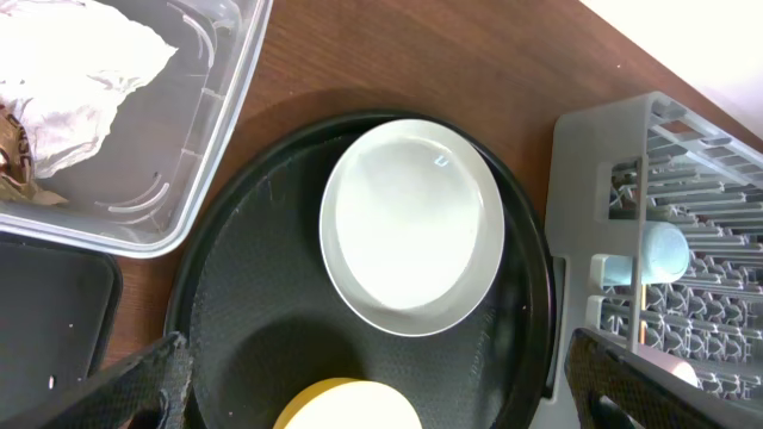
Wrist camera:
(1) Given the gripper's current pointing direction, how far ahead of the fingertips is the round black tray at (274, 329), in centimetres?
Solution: 15.6 centimetres
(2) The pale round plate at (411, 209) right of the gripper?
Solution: Yes
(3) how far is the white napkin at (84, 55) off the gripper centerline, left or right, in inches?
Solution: 6.9 inches left
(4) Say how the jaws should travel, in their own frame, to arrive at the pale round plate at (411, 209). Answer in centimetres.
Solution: 2.6 centimetres right, 7.9 centimetres down and 25.2 centimetres forward
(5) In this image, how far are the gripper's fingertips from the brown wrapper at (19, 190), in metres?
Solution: 0.222 metres
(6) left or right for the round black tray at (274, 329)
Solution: Left
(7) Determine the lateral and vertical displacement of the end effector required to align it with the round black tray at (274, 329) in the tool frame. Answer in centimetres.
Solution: 8.3 centimetres left and 13.6 centimetres down
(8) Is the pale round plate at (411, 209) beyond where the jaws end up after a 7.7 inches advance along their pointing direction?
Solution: Yes
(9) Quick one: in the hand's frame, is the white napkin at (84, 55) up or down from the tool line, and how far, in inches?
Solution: 2.3 inches up
